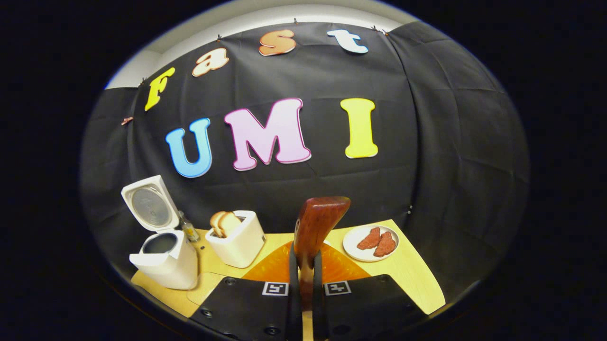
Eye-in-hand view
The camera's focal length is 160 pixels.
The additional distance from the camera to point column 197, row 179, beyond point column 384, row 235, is 223 millimetres.
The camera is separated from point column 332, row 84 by 559 millimetres.
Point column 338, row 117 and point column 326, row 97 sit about 116 millimetres from each other.
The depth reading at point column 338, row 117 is 598 millimetres.
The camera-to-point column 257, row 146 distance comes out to 626 millimetres.
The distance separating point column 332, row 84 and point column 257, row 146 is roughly 461 millimetres.
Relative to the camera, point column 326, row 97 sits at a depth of 575 millimetres.
